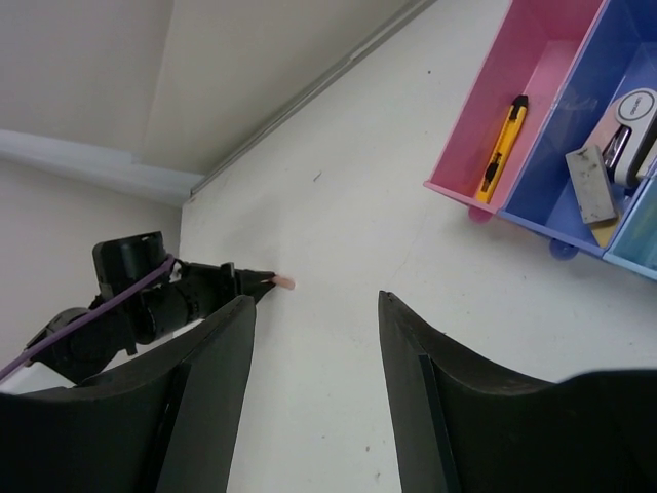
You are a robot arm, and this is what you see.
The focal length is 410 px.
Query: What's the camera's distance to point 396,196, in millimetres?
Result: 464
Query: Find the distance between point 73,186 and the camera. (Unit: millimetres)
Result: 856
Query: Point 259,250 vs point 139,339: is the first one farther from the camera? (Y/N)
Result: Y
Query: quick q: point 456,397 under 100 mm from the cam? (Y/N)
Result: Y
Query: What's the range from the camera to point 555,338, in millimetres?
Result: 315
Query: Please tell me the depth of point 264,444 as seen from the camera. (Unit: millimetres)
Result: 553
